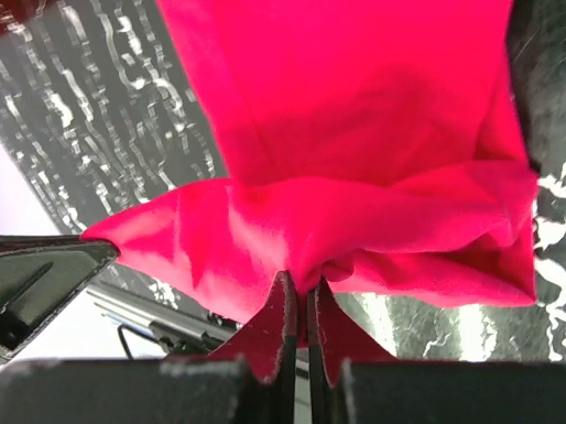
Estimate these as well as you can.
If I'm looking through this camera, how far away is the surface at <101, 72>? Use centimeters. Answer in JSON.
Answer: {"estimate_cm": 39.8}
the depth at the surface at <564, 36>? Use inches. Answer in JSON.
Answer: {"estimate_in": 6.9}
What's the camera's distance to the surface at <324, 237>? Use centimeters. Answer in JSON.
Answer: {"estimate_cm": 14.7}
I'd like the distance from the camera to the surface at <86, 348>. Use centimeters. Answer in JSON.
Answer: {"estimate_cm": 84.7}
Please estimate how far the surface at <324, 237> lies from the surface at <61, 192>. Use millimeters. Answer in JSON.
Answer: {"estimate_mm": 579}
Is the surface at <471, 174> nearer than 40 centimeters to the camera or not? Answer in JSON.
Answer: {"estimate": true}
